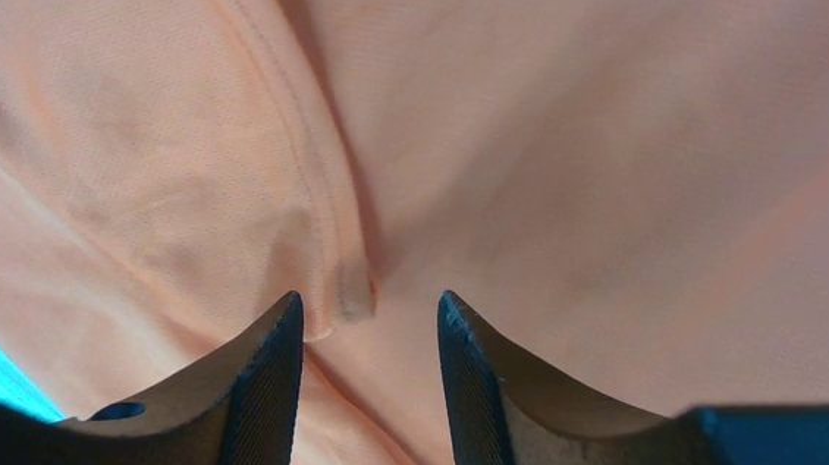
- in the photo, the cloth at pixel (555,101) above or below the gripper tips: Above
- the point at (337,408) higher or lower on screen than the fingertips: Lower
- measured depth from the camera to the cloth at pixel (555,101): 0.14 m
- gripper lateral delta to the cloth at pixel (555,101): Right: 0.04 m
